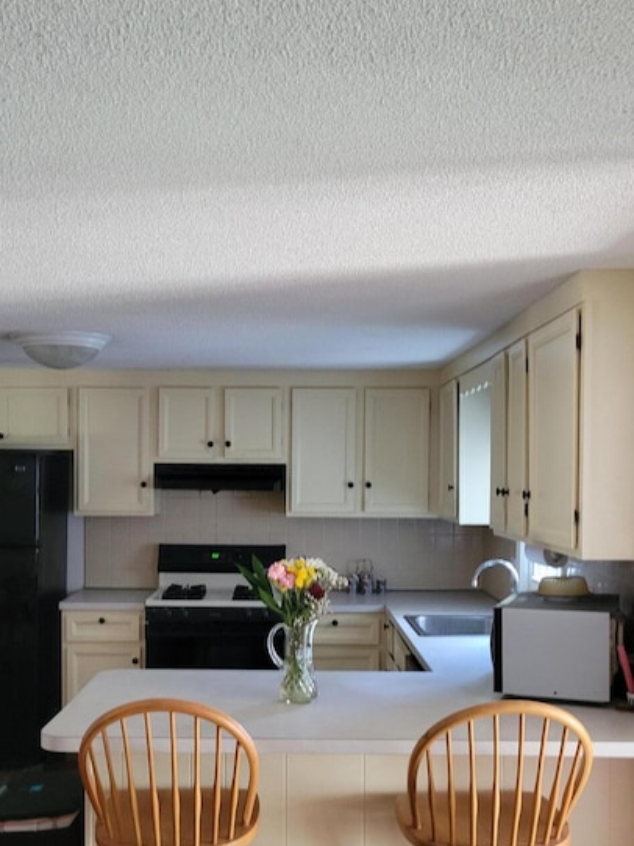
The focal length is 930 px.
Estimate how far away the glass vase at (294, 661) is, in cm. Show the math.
Edge pixels: (296, 622), (296, 704)
Physical span ≈ 24.9 cm
Span in the image = 704 − 622 = 82 px
Distance = focal length × physical span / span in the image = 930 × 24.9 / 82 = 282.4 cm
